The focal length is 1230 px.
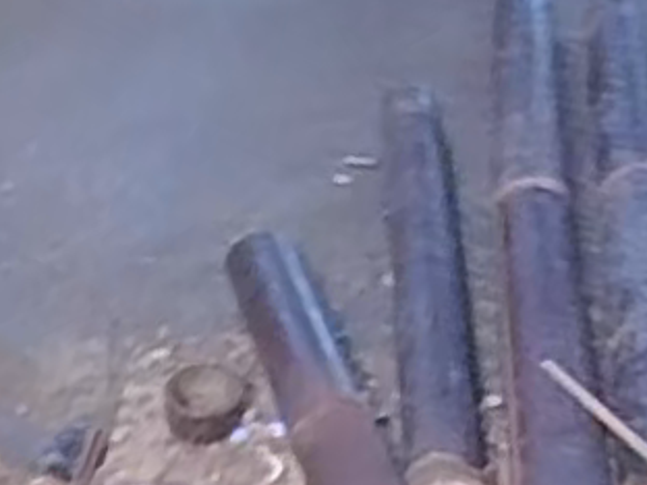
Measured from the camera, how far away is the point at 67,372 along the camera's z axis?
947mm

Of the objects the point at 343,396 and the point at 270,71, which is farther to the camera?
the point at 270,71

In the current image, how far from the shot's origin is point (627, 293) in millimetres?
911

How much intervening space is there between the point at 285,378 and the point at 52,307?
0.676 ft

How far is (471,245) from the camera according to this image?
1063 mm

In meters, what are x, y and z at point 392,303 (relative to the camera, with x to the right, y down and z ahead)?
(0.054, 0.048, 0.964)

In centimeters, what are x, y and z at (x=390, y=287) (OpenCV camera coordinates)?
(5.3, 3.5, 97.7)

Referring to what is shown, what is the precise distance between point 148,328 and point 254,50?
16.86 inches

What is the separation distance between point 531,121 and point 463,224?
10.7 cm

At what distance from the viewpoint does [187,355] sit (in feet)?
3.147

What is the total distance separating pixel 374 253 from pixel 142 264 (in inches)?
7.76

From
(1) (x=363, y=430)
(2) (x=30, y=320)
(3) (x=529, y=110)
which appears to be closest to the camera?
(1) (x=363, y=430)

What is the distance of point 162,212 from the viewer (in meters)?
1.108

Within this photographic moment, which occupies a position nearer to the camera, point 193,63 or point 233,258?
point 233,258

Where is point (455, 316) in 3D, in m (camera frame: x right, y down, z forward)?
(0.099, 0.056, 0.938)

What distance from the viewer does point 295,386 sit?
89.2 centimetres

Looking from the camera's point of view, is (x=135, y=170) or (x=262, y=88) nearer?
(x=135, y=170)

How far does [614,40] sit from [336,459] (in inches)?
24.70

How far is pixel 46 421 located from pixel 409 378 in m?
0.268

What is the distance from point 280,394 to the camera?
90.9 centimetres

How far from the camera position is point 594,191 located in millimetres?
1017

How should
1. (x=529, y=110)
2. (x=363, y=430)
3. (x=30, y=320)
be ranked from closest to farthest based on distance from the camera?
(x=363, y=430), (x=30, y=320), (x=529, y=110)

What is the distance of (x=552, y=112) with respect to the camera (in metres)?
1.103
